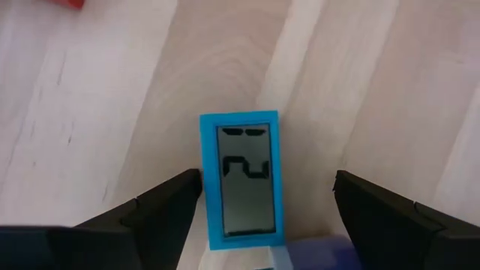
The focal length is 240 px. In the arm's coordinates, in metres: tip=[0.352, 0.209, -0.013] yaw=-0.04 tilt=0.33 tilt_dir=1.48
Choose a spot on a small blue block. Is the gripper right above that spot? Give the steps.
Small blue block: pixel (240, 180)
Spot straight below the gripper: (264, 179)
Offset right in the picture ≈ -0.011 m
Offset up in the picture ≈ 0.002 m
Picture right, in the arm's axes = (cos(yaw), sin(yaw)) = (cos(-0.04), sin(-0.04)) = (0.999, -0.040)
Picture up, in the arm's axes = (-sin(yaw), cos(yaw)) = (0.040, 0.999)
Move = offset right × picture right + offset up × picture up = -0.011 × (0.999, -0.040) + 0.002 × (0.040, 0.999) = (-0.011, 0.002) m
Goal = tip + move = (0.352, 0.209) + (-0.011, 0.002) = (0.341, 0.211) m
Distance to move = √((-0.011)² + 0.002²) = 0.011 m
Lined up (within 0.02 m)? 0.011 < 0.02, so yes
